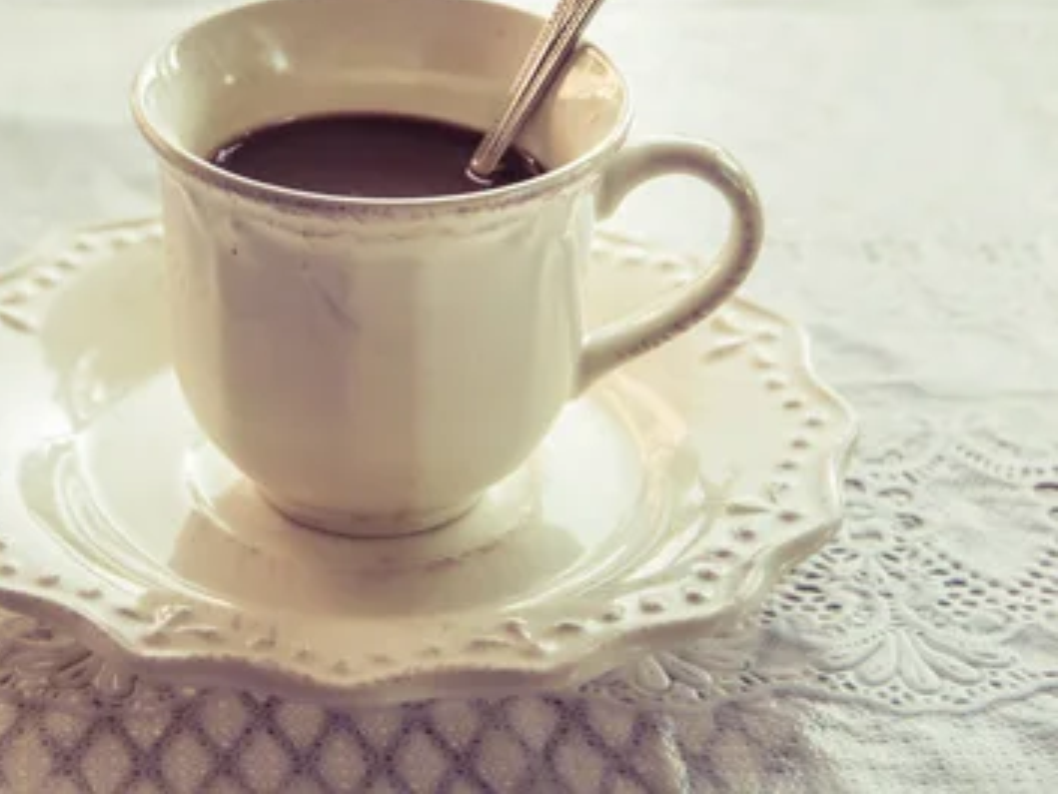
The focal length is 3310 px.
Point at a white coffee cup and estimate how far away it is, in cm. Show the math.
Pixel: (397, 286)
Opposite edges: (133, 106), (606, 370)
Apparent size = sqrt((606 - 133)^2 + (370 - 106)^2) = 542 px
True size ≈ 8.9 cm
Distance = focal length * true size / apparent size = 3310 * 8.9 / 542 = 54.4 cm
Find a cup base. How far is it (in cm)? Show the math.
Pixel: (364, 519)
Opposite edges: (259, 492), (463, 516)
Apparent size = sqrt((463 - 259)^2 + (516 - 492)^2) = 205 px
True size ≈ 3.4 cm
Distance = focal length * true size / apparent size = 3310 * 3.4 / 205 = 54.9 cm
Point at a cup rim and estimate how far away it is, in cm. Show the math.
Pixel: (376, 205)
Opposite edges: (136, 115), (615, 145)
Apparent size = sqrt((615 - 136)^2 + (145 - 115)^2) = 480 px
True size ≈ 7.7 cm
Distance = focal length * true size / apparent size = 3310 * 7.7 / 480 = 53.1 cm
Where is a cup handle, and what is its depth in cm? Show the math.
Pixel: (702, 283)
Opposite edges: (579, 394), (714, 148)
Apparent size = sqrt((714 - 579)^2 + (394 - 148)^2) = 281 px
True size ≈ 4.7 cm
Distance = focal length * true size / apparent size = 3310 * 4.7 / 281 = 55.4 cm
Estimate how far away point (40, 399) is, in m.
0.59
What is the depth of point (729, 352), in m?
0.59
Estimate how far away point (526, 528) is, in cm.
55.7
